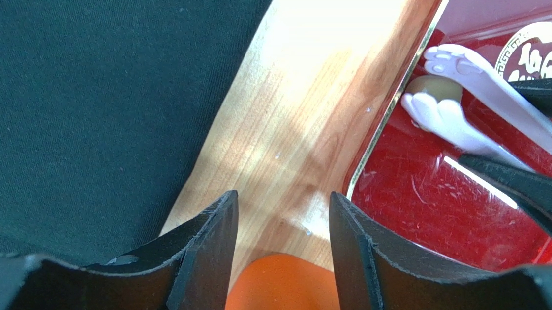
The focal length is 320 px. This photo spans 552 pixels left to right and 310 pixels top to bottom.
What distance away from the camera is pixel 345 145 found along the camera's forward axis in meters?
0.159

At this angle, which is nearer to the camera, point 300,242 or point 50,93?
point 50,93

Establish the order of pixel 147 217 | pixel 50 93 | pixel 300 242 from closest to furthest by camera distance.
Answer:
1. pixel 50 93
2. pixel 147 217
3. pixel 300 242

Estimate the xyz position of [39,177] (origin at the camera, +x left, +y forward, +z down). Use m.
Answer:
(0.092, 0.127, 0.009)

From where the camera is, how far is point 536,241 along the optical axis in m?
0.198

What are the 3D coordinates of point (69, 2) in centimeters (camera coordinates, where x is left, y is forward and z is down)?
(7.3, 11.6, -5.4)

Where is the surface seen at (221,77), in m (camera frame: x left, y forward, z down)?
(0.023, 0.139, -0.033)

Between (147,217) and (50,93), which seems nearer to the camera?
(50,93)

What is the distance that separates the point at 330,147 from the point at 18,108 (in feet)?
0.418

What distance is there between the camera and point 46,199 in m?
0.130

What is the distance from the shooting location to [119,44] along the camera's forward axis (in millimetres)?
126

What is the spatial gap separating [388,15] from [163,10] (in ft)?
0.325

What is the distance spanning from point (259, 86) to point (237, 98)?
11 mm

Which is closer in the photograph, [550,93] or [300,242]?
[550,93]

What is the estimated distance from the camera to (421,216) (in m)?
0.176

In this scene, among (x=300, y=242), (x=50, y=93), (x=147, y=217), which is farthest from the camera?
(x=300, y=242)

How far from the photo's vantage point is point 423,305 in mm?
48

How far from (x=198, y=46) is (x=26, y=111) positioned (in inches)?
2.66

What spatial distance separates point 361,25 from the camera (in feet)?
0.485

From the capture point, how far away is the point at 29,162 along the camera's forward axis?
4.90 inches

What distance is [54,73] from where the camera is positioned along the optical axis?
4.73 inches

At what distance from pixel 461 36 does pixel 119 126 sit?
0.542ft

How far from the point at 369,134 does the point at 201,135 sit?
0.081 metres
